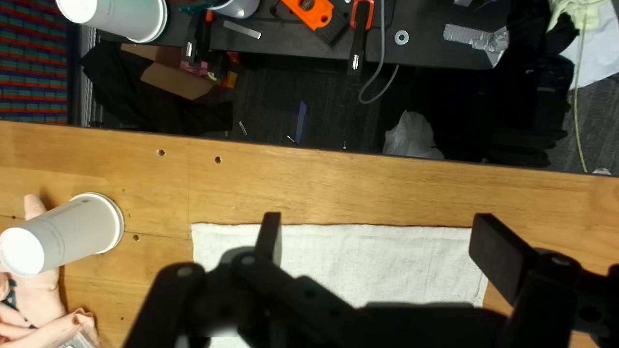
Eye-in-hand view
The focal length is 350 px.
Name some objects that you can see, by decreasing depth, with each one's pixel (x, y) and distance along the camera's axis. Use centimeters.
- black fabric: [115, 74]; 124.3 cm
- cardboard box: [165, 73]; 120.0 cm
- clear plastic bag: [413, 136]; 101.8 cm
- white cloth: [361, 265]; 46.5 cm
- white paper cup: [91, 223]; 46.0 cm

